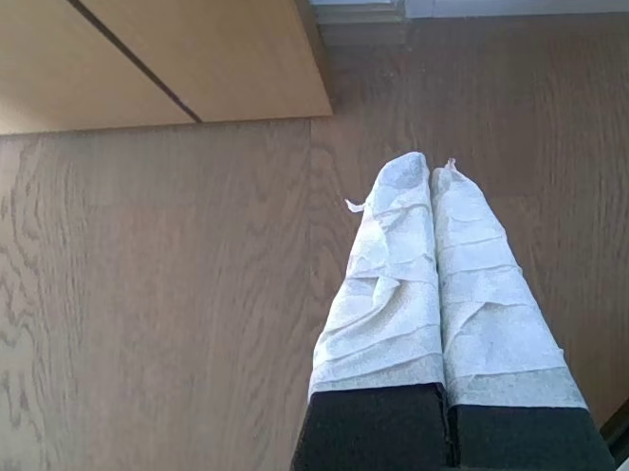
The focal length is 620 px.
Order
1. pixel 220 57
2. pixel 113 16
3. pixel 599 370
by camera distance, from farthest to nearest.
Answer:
pixel 599 370
pixel 220 57
pixel 113 16

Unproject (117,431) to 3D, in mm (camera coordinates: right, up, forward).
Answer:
(-222, -223, 734)

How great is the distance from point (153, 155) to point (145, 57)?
8.85 inches

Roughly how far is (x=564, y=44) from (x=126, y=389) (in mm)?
672

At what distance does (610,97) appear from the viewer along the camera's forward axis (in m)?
0.723

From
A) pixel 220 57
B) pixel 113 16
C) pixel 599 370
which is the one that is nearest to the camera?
pixel 113 16

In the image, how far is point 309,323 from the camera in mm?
726

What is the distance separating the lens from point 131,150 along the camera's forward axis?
30.62 inches

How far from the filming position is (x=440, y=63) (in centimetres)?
75.6

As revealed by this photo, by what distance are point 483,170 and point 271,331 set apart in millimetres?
316

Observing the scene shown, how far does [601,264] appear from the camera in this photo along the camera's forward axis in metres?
0.700

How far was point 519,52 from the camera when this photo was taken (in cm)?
74.5

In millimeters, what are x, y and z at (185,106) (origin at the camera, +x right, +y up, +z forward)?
(-142, 145, 697)

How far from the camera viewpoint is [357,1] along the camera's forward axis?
27.42 inches

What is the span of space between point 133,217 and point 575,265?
529 millimetres

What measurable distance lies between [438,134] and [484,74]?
96mm

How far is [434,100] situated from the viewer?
0.750m

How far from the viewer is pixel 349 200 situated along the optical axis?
2.439ft

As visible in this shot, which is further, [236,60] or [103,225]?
[103,225]

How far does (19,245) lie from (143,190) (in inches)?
6.41

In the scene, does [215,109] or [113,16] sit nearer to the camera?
[113,16]

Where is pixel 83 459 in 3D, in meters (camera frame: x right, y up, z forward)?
(-0.259, -0.253, 0.734)

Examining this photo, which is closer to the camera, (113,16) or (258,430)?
(113,16)
